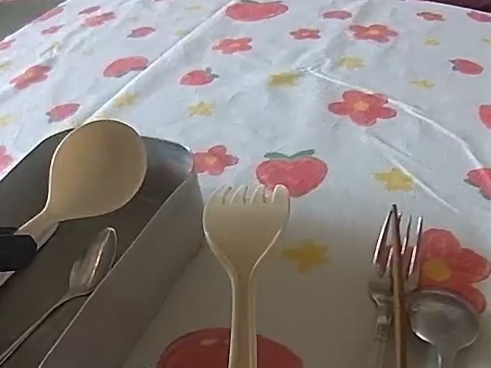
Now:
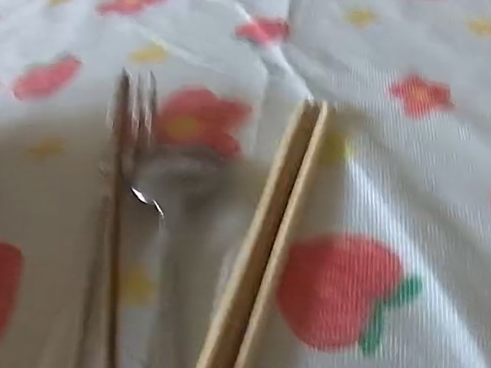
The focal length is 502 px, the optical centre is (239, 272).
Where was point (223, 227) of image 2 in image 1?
out of view
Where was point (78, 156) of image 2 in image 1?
[343, 273]
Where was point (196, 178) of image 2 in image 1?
[457, 326]
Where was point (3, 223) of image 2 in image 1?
[274, 324]
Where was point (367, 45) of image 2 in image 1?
out of view
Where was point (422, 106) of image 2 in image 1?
out of view
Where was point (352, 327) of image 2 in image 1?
out of view
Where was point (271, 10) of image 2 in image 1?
out of view
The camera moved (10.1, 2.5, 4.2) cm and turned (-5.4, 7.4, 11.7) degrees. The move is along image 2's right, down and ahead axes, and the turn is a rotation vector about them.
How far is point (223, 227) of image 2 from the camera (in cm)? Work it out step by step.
In image 1: out of view, so can't triangulate
Depth ≈ 20.1 cm
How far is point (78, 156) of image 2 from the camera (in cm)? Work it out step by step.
In image 1: (343, 273)
Lens distortion: too large to triangulate
Depth ≈ 24.0 cm
